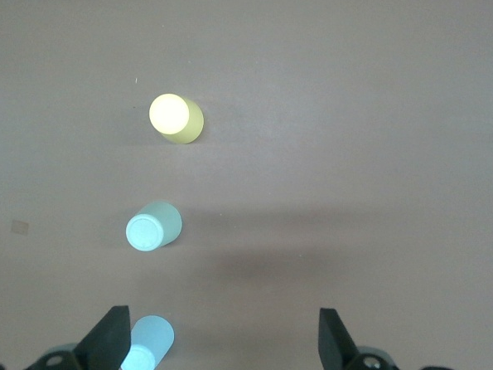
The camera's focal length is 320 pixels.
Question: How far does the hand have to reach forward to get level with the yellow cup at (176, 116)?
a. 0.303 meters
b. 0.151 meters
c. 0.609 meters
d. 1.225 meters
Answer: a

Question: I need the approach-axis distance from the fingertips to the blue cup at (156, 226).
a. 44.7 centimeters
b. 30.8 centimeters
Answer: b

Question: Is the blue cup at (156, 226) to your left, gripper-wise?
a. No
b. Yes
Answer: b

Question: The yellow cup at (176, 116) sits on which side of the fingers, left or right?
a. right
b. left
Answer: b

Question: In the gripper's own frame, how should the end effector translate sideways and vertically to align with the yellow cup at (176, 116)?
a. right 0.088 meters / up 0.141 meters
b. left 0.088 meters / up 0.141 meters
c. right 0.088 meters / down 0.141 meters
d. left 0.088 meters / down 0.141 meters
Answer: b

